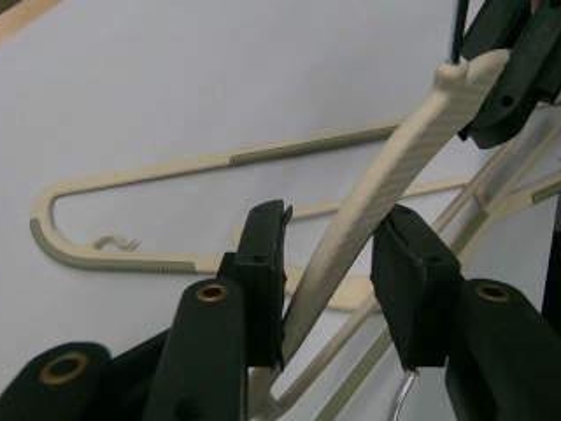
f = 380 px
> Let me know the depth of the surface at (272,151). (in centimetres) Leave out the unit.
26
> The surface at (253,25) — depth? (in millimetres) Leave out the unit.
357
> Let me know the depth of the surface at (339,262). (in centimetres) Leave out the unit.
8
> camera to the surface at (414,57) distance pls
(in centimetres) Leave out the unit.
31
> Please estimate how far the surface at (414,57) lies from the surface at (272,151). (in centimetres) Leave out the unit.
15
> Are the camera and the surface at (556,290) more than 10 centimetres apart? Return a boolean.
True
